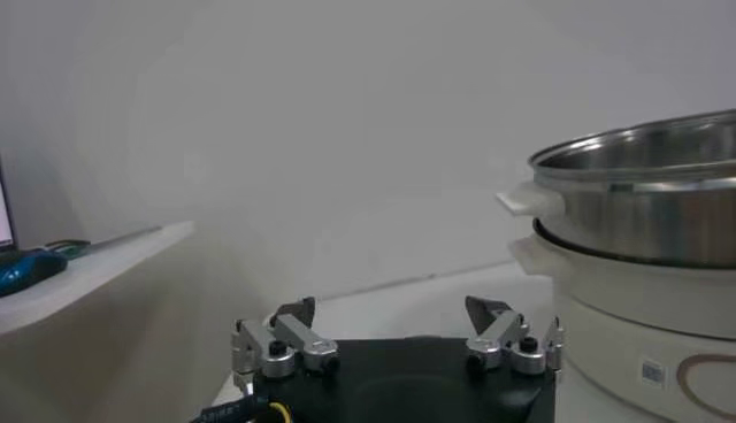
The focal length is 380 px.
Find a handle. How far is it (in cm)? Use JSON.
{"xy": [533, 200], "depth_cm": 34.8}
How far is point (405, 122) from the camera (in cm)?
65.7
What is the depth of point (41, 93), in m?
0.675
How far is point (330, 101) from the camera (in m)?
0.655
